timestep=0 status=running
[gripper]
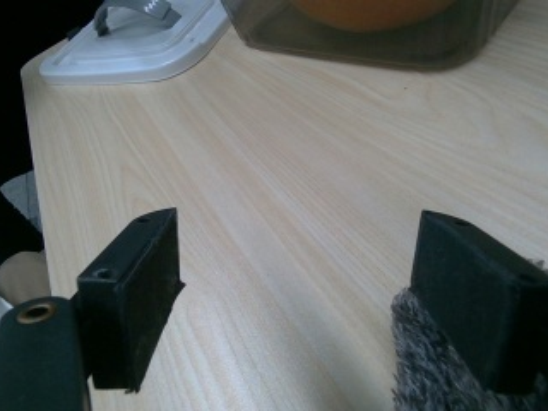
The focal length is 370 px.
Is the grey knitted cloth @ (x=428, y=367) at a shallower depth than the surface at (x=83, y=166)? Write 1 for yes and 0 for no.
1
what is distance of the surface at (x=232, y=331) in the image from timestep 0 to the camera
6.4 inches.
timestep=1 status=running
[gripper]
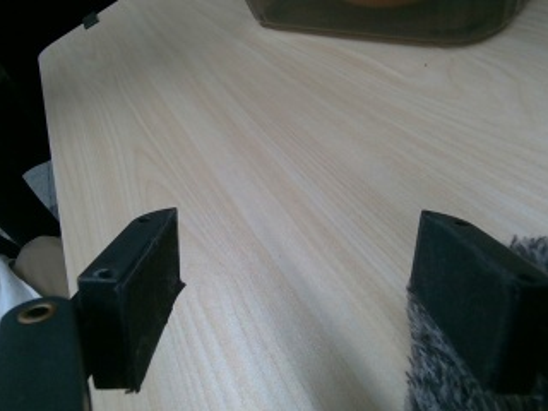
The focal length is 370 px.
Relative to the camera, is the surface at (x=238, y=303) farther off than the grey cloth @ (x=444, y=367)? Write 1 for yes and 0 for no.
1
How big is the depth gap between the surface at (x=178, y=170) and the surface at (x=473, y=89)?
1.7 inches.
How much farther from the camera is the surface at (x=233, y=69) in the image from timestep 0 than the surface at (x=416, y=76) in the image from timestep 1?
3.6 inches.
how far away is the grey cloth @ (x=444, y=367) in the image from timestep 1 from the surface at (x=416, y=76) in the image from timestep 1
6.6 inches.
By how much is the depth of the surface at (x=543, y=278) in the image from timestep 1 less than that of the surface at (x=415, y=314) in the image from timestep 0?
2.6 inches.
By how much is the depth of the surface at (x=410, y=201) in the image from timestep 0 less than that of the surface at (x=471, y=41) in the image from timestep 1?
1.5 inches.
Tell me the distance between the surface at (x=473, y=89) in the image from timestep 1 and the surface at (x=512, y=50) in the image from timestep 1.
1.3 inches.
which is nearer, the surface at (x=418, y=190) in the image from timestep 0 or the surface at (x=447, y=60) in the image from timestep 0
The surface at (x=418, y=190) in the image from timestep 0.
